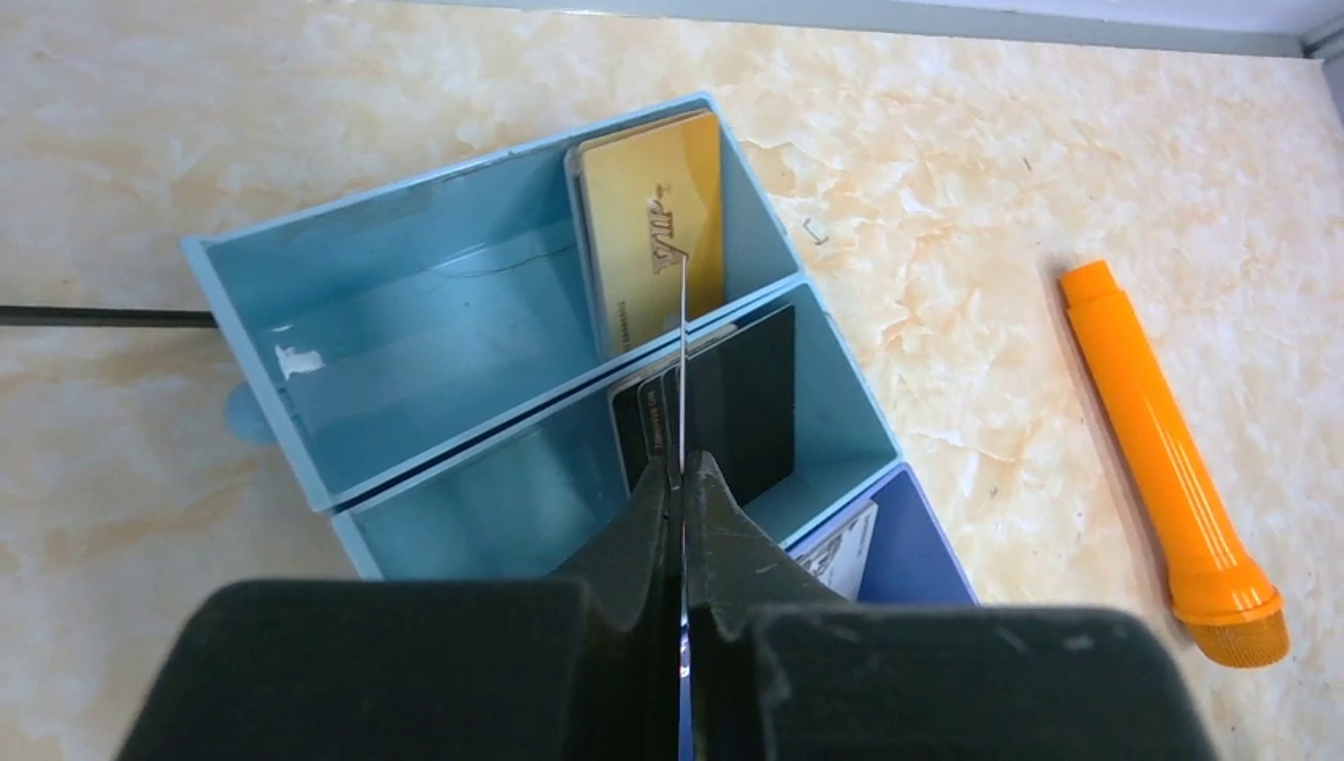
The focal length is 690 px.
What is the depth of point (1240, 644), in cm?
36.1
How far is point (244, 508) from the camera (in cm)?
22.1
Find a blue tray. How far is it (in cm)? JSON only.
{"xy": [397, 317], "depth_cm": 25.0}
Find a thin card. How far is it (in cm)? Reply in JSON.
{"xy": [682, 351], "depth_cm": 21.4}
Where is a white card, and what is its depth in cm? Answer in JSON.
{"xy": [840, 547], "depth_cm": 24.1}
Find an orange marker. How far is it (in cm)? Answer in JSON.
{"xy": [1165, 460], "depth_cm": 37.8}
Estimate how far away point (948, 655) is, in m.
0.031
